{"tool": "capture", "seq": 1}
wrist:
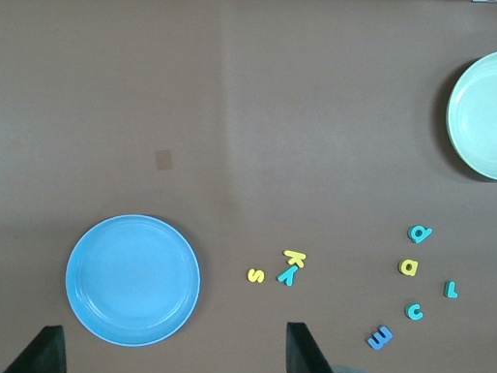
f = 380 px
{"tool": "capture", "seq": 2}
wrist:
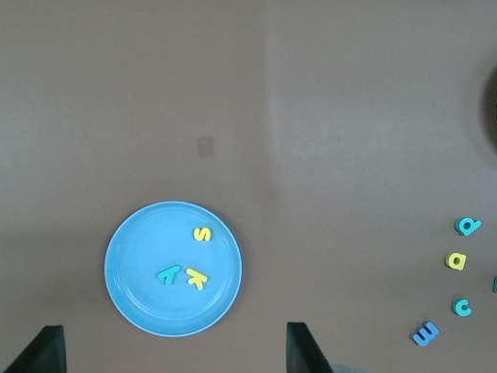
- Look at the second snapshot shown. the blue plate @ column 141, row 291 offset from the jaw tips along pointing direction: 39 cm
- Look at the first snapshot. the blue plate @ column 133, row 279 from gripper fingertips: 43 cm
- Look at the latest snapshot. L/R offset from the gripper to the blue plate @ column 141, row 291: 8 cm left
